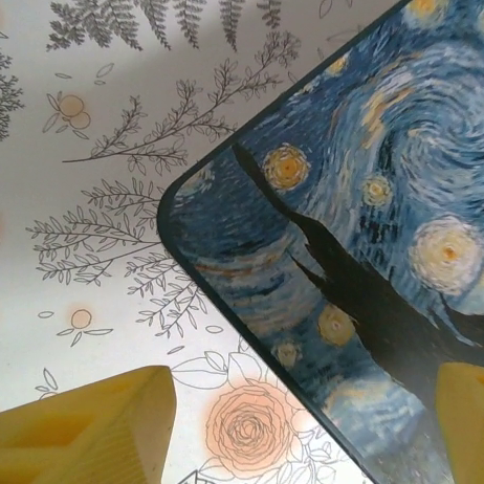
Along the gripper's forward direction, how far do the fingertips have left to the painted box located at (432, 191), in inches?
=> The painted box located at (432, 191) is 1.8 in ahead.
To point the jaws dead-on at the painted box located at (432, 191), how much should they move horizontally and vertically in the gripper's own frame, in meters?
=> The in-plane displacement from the gripper axis to the painted box located at (432, 191) amounts to 0.038 m right and 0.030 m up.
